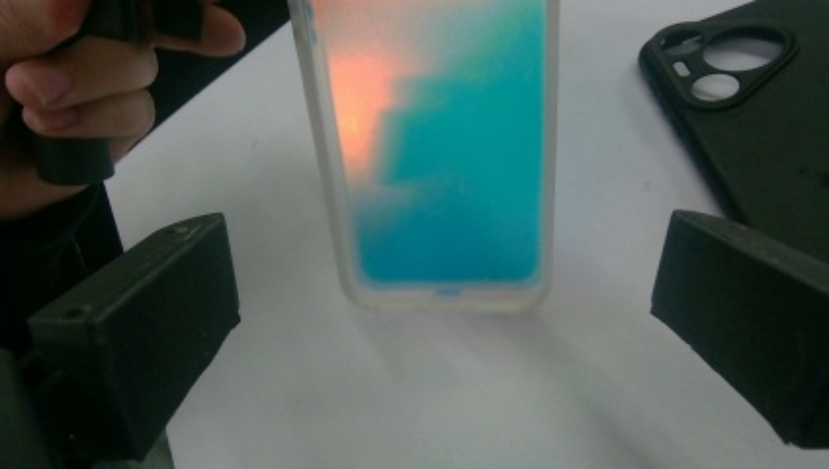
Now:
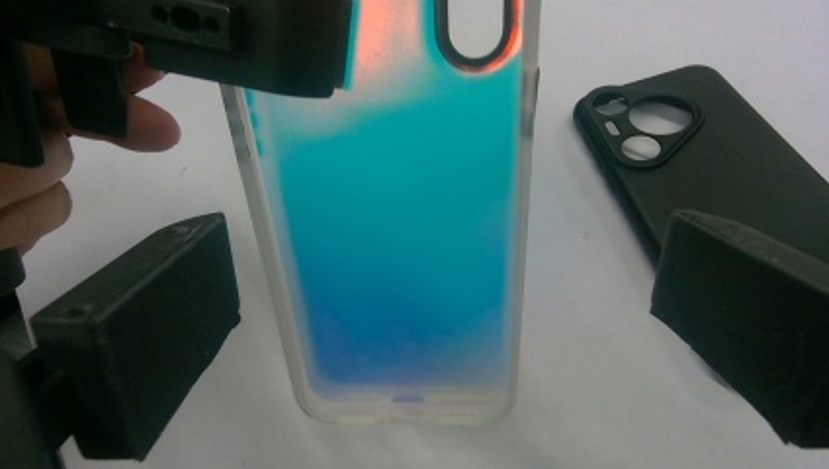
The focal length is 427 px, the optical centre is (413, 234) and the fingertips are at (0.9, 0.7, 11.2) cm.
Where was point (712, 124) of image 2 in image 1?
[808, 53]
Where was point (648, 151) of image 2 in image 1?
[723, 90]
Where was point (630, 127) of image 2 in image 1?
[703, 66]
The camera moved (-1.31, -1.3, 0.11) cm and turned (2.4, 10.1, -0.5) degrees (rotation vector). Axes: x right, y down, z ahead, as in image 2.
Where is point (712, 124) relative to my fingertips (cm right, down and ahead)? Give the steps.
Same point in image 1: (808, 53)
Lens distortion: small
With the camera's turn undone = (808, 53) rotated by (-2.4, -10.1, 0.5) degrees = (684, 98)
Parallax in x = 684 - 712 = -28 px
Pixels from centre = 684 - 413 = 271 px
Depth = (focal length × move right - pixels from centre × move ahead) / parallax = (427 × (-1.31) - 271 × 0.11) / (-28) = (-559.37 - 29.81) / (-28) = -589.18 / (-28) = 21.0 cm
Right of the camera ≈ 14.9 cm
Down from the camera ≈ -5.5 cm
Offset = (right, down, depth) - fingertips = (14.9, -5.5, 21.0) - (0.9, 0.7, 11.2) = (14.0, -6.2, 9.8) cm
Between the fingers? no
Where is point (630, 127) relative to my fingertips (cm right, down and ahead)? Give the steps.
Same point in image 1: (703, 66)
Lens distortion: small
With the camera's turn undone = (703, 66) rotated by (-2.4, -10.1, 0.5) degrees = (602, 103)
Parallax in x = 602 - 630 = -28 px
Pixels from centre = 602 - 413 = 189 px
Depth = (focal length × move right - pixels from centre × move ahead) / parallax = (427 × (-1.31) - 189 × 0.11) / (-28) = (-559.37 - 20.79) / (-28) = -580.16 / (-28) = 20.7 cm
Right of the camera = (x - centre x) × depth / focal length = (630 - 413) × 20.7 / 427 = 10.5 cm
Down from the camera = (y - centre y) × depth / focal length = (127 - 234) × 20.7 / 427 = -5.2 cm
Offset = (right, down, depth) - fingertips = (10.5, -5.2, 20.7) - (0.9, 0.7, 11.2) = (9.6, -5.9, 9.5) cm
Between the fingers? no
